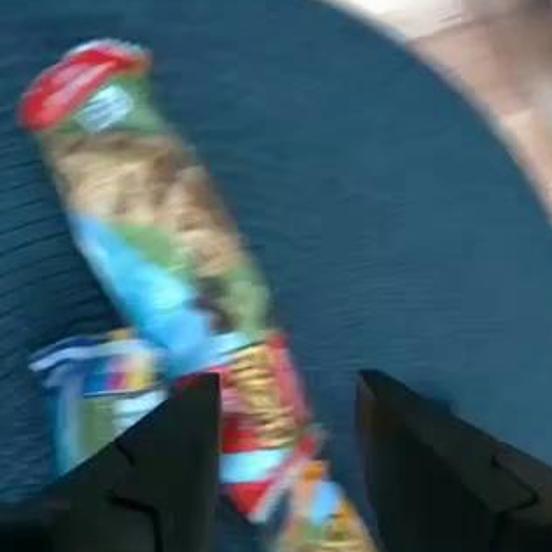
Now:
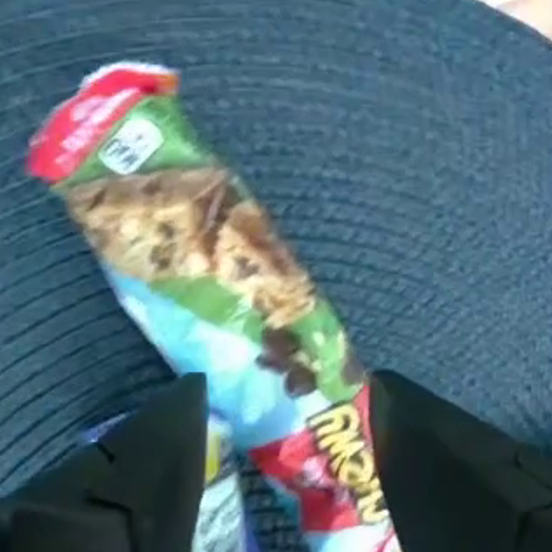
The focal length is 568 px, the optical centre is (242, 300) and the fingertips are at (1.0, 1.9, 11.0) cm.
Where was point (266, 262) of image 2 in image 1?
[204, 220]
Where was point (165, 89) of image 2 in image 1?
[139, 66]
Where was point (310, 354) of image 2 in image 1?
[233, 299]
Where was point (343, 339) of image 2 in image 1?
[263, 291]
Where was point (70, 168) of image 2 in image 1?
[54, 120]
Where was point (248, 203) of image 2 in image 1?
[198, 168]
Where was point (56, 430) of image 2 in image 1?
[10, 349]
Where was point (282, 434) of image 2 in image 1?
[203, 365]
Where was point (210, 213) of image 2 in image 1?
[163, 173]
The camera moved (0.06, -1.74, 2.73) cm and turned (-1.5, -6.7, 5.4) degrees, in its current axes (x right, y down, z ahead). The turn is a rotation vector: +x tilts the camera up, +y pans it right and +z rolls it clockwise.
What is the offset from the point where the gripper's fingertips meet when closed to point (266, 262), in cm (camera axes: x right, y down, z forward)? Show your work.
Match in image 1: (204, 220)
Lens distortion: small
Without the rotation = (204, 220) rotated by (1.5, 6.7, -5.4) degrees = (262, 206)
Parallax in y = 206 − 262 = -56 px
Pixels from centre = 206 − 300 = -94 px
Depth = (focal length × move down − pixels from centre × move ahead) / parallax = (568 × (-1.74) − (-94) × 2.73) / (-56) = (-988.32 − (-256.62)) / (-56) = -731.7 / (-56) = 13.1 cm
Right of the camera = (x − centre x) × depth / focal length = (266 − 242) × 13.1 / 568 = 0.6 cm
Down from the camera = (y − centre y) × depth / focal length = (262 − 300) × 13.1 / 568 = -0.9 cm
Offset = (right, down, depth) − fingertips = (0.6, -0.9, 13.1) − (1.0, 1.9, 11.0) = (-0.4, -2.8, 2.1) cm
Is that point where the fingertips would close? no
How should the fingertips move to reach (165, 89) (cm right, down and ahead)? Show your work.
Match in image 1: (139, 66)
Lens distortion: small
Without the rotation = (139, 66) rotated by (1.5, 6.7, -5.4) degrees = (184, 60)
Parallax in y = 60 − 89 = -29 px
Pixels from centre = 60 − 300 = -240 px
Depth = (focal length × move down − pixels from centre × move ahead) / parallax = (568 × (-1.74) − (-240) × 2.73) / (-29) = (-988.32 − (-655.2)) / (-29) = -333.12 / (-29) = 11.5 cm
Right of the camera = (x − centre x) × depth / focal length = (165 − 242) × 11.5 / 568 = -1.6 cm
Down from the camera = (y − centre y) × depth / focal length = (89 − 300) × 11.5 / 568 = -4.3 cm
Offset = (right, down, depth) − fingertips = (-1.6, -4.3, 11.5) − (1.0, 1.9, 11.0) = (-2.6, -6.2, 0.5) cm
Is that point where the fingertips would close? no
